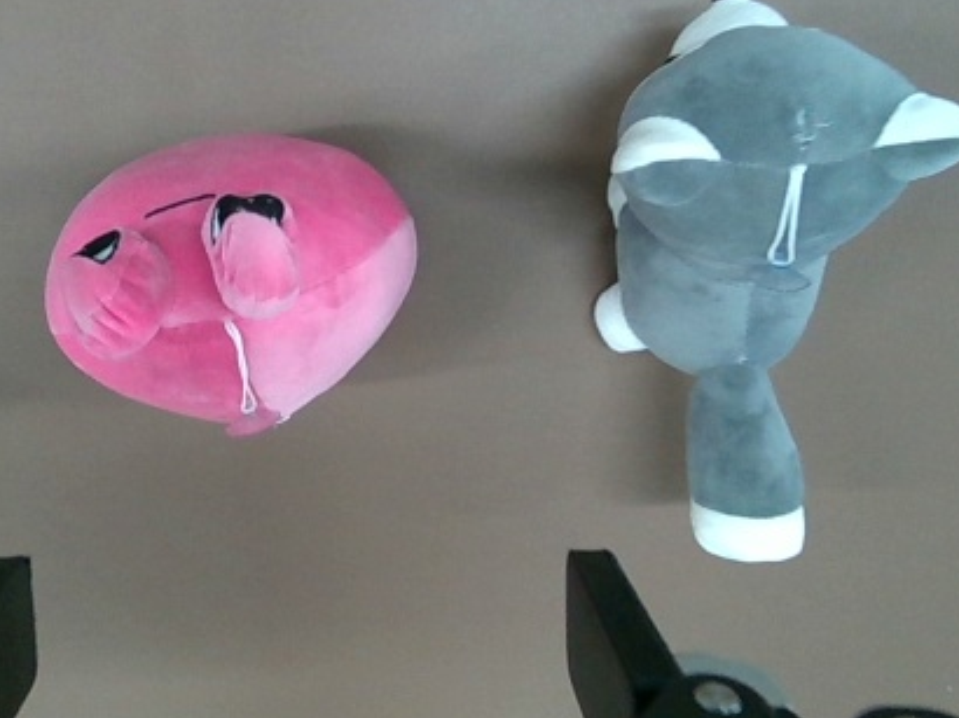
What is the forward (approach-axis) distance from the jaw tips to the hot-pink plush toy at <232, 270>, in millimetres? 192mm
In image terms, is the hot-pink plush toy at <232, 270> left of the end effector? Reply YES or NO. YES
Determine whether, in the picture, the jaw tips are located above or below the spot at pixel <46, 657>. above
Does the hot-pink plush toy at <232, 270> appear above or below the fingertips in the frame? above
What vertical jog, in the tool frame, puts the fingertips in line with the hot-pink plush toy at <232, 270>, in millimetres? up by 26mm
